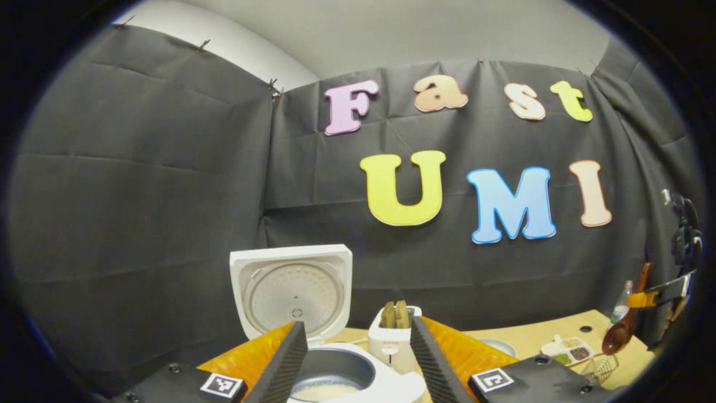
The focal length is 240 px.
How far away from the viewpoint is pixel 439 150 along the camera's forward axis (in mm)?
901

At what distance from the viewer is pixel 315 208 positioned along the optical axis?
1.063 m

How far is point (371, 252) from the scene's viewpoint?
3.074 feet

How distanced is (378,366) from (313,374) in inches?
7.45

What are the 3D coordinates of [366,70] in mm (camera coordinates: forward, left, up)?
(1131, -52, 848)

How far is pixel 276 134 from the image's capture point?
129.1cm

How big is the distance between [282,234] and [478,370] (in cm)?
113.1

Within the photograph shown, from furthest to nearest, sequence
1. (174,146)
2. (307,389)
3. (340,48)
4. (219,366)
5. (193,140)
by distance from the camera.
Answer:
(340,48)
(193,140)
(174,146)
(307,389)
(219,366)

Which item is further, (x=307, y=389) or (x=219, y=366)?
(x=307, y=389)

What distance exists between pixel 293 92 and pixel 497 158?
4.082 ft

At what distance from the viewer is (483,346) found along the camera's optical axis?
8.6 centimetres

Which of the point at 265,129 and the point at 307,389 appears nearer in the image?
the point at 307,389

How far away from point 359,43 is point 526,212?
116.86 inches

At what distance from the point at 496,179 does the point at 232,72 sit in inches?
58.32

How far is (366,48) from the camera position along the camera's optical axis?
245.9 centimetres

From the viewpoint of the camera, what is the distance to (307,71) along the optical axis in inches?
114.26

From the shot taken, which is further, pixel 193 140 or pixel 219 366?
pixel 193 140

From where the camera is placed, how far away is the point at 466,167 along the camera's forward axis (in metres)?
0.846

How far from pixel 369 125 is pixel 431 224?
59.2cm

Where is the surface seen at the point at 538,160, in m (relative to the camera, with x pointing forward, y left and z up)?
(0.709, -0.714, 0.204)

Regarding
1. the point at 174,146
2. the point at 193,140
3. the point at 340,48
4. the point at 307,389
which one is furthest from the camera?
the point at 340,48

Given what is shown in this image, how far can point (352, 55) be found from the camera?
2.629 metres

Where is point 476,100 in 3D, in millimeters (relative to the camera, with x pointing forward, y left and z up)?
(855, -524, 523)
